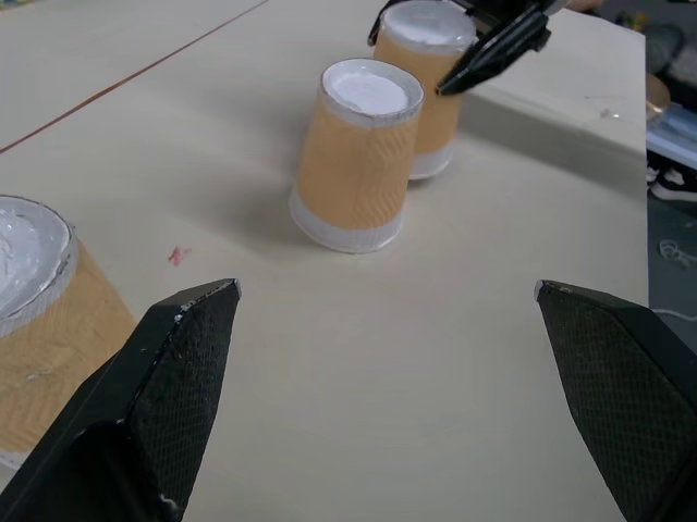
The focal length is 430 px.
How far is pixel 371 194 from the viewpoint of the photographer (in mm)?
226

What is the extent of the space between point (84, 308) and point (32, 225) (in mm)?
30

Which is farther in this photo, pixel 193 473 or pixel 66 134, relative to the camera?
pixel 66 134

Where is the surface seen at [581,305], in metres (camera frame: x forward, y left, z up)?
(0.082, -0.044, -0.008)

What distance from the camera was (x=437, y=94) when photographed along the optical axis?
0.25 m

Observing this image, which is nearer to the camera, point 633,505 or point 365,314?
point 633,505

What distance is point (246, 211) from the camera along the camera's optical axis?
0.25m

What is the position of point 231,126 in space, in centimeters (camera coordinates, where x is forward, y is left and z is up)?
(29.7, 8.0, 9.3)

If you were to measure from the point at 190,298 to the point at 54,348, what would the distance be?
3.30 inches

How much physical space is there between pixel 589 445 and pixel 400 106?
168mm

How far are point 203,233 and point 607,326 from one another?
8.21 inches

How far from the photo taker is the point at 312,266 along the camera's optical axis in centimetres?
23.8

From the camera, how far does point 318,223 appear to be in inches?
9.43

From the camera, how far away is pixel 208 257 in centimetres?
23.0

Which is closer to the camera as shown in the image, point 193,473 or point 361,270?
point 193,473

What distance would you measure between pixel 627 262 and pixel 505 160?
0.11 meters

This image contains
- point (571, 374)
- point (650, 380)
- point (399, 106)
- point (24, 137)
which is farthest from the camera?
point (24, 137)

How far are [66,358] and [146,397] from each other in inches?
4.02

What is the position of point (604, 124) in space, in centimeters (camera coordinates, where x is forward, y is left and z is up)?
(39.7, -23.7, 12.7)

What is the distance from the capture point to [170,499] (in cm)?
6.5

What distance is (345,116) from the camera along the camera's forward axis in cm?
19.6

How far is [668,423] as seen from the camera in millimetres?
60

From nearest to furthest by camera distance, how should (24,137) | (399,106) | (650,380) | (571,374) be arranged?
(650,380), (571,374), (399,106), (24,137)
